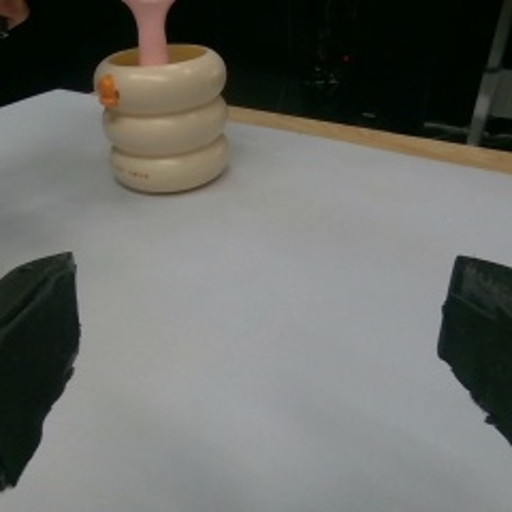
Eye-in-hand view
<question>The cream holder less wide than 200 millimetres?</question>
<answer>yes</answer>
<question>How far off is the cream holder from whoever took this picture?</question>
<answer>339 millimetres</answer>
